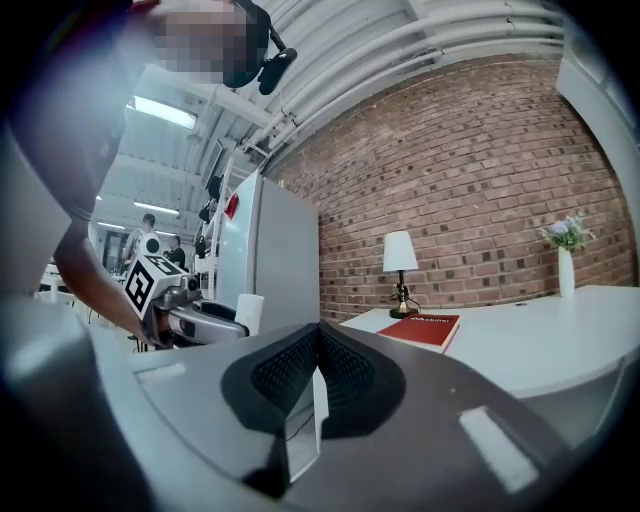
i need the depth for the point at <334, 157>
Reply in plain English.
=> The camera is 1192 mm from the point at <334, 157>.
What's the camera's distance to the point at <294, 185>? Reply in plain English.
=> It's about 1535 mm away.
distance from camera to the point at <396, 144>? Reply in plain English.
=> The depth is 827 mm.
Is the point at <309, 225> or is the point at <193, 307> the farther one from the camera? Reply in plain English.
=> The point at <309, 225>, by depth.
